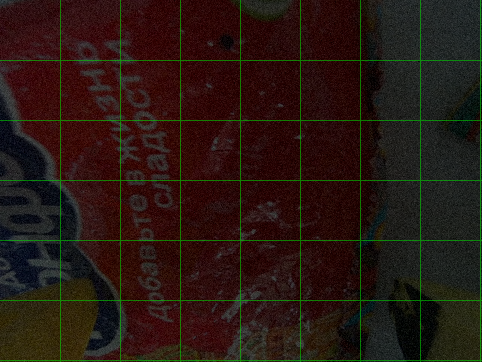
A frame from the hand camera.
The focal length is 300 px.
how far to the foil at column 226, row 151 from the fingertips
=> Approx. 5.1 centimetres.
